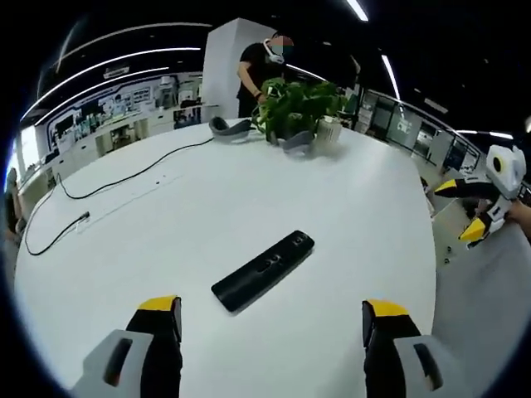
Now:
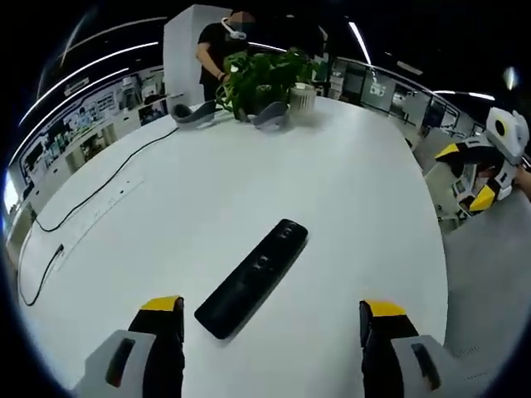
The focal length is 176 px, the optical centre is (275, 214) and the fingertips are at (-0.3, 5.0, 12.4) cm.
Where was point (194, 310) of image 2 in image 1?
[211, 286]
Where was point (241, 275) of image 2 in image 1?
[257, 265]
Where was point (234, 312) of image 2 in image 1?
[245, 291]
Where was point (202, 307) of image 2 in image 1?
[220, 283]
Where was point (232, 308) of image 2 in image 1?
[245, 287]
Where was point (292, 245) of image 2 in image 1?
[300, 251]
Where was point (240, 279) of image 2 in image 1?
[256, 267]
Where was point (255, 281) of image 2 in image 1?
[268, 271]
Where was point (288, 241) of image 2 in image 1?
[297, 248]
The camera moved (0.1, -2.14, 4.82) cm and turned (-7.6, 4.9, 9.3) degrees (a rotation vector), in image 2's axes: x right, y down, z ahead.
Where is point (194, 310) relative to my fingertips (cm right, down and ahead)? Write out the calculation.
In image 1: (211, 286)
Lens distortion: too large to triangulate
Depth ~ 13.9 cm
Right of the camera ~ -7.8 cm
Down from the camera ~ 9.4 cm
From the fingertips = (right, down, depth) - fingertips = (-7.8, 9.4, 13.9) - (-0.3, 5.0, 12.4) = (-7.5, 4.4, 1.5) cm
Between the fingers? no
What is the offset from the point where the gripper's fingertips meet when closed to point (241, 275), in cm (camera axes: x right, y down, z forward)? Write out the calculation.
In image 1: (257, 265)
Lens distortion: small
Corrected for the turn = (257, 265) rotated by (7.6, -4.9, -9.3) degrees = (249, 244)
Shift in y = 244 - 275 = -31 px
Pixels from centre = 244 - 214 = 30 px
Depth = (focal length * move down - pixels from centre * move ahead) / shift = (176 * (-2.14) - 30 * 4.82) / (-31) = (-376.64 - 144.6) / (-31) = -521.24 / (-31) = 16.8 cm
Right of the camera ~ -3.5 cm
Down from the camera ~ 6.2 cm
From the fingertips = (right, down, depth) - fingertips = (-3.5, 6.2, 16.8) - (-0.3, 5.0, 12.4) = (-3.2, 1.2, 4.4) cm
Between the fingers? no
